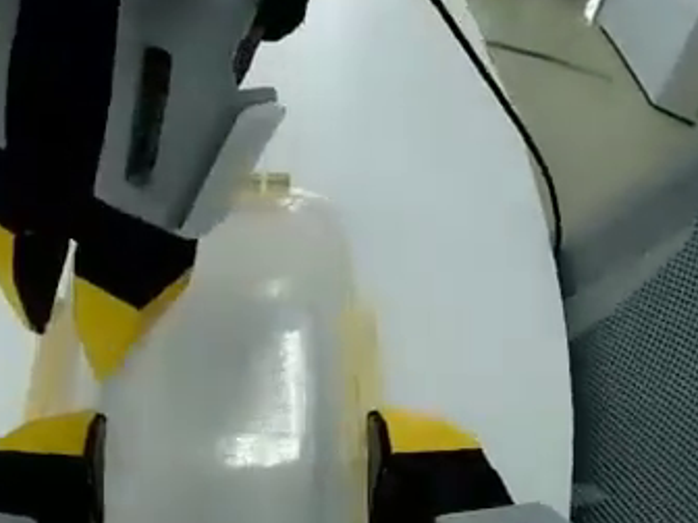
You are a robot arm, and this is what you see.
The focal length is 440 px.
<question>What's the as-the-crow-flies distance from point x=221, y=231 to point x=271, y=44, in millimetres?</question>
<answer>Close to 189 mm.</answer>
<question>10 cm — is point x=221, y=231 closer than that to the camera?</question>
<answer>no</answer>
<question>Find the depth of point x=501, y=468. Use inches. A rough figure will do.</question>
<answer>Estimated at 8 in.</answer>
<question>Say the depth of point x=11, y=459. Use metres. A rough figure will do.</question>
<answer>Its depth is about 0.07 m.</answer>
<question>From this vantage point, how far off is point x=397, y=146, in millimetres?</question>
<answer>Around 299 mm.</answer>
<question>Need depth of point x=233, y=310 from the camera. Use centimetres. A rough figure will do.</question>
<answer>22 cm or so.</answer>
